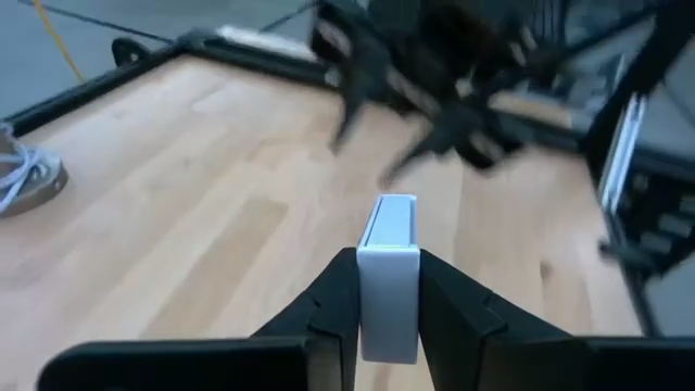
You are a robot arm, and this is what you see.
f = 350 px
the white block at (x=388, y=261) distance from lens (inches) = 4
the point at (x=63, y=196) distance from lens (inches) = 15
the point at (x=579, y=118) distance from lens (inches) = 24
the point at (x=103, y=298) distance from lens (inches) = 12
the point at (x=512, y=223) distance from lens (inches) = 17
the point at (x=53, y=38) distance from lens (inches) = 98
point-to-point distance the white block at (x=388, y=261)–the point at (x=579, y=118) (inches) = 27
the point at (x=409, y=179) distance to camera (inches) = 18
